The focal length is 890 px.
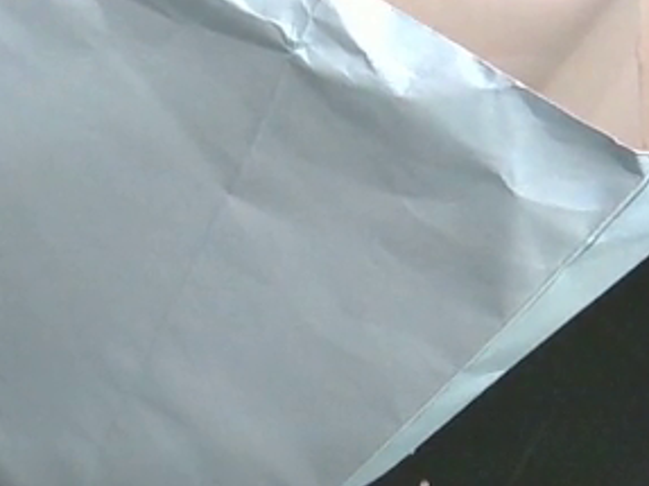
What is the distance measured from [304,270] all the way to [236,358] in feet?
0.11

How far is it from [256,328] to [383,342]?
0.093ft

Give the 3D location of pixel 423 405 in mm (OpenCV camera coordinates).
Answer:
(20, 33, 182)

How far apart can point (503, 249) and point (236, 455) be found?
0.320 ft

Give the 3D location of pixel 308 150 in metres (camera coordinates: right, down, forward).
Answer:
(-0.003, -0.015, 0.155)

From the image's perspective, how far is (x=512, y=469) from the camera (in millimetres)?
434

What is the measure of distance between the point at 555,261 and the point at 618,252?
0.01 meters

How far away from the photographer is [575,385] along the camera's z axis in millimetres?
487

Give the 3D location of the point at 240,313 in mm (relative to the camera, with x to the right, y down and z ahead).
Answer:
(-18, 15, 187)

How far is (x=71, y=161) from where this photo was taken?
17.9cm

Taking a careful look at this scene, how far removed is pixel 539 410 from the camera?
46.5 centimetres

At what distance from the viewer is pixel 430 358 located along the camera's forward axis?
0.17 metres

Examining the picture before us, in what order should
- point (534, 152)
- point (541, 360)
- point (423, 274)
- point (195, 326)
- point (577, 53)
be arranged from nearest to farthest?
point (534, 152) → point (423, 274) → point (195, 326) → point (577, 53) → point (541, 360)

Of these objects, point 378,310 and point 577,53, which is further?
point 577,53

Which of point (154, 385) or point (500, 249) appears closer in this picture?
point (500, 249)

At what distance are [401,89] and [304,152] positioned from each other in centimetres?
2.3

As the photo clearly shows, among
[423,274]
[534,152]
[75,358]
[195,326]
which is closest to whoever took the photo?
[534,152]

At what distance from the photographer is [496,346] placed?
169 millimetres

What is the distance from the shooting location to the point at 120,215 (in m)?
0.18

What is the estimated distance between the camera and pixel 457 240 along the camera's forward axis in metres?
0.15

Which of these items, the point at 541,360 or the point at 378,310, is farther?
the point at 541,360

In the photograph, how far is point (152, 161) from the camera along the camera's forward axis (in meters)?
0.17
